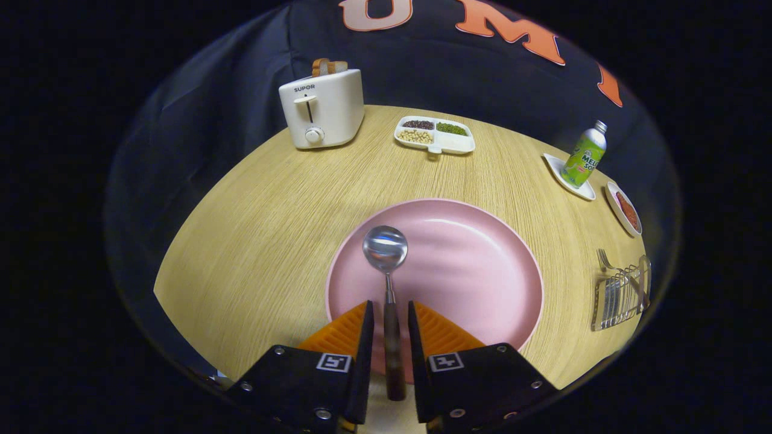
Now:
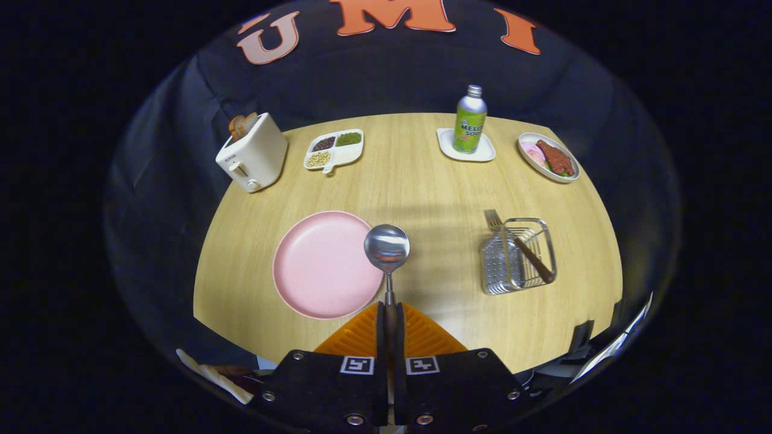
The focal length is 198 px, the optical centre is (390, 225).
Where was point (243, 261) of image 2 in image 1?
[253, 244]
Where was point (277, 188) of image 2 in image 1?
[344, 154]
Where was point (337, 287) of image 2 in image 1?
hidden
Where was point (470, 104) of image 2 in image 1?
[596, 137]
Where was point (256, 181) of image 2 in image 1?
[320, 132]
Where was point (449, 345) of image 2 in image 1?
on the gripper
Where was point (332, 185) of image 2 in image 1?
[438, 172]
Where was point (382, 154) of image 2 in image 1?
[495, 157]
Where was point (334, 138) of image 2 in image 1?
[431, 123]
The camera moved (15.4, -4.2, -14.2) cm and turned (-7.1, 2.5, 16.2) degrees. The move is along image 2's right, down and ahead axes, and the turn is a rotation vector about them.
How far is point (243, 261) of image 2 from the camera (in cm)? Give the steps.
Match in image 1: (253, 244)
Lens distortion: too large to triangulate
Depth ≈ 33.6 cm
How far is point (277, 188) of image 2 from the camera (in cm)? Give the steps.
Match in image 1: (344, 154)
Lens distortion: too large to triangulate
Depth ≈ 43.5 cm
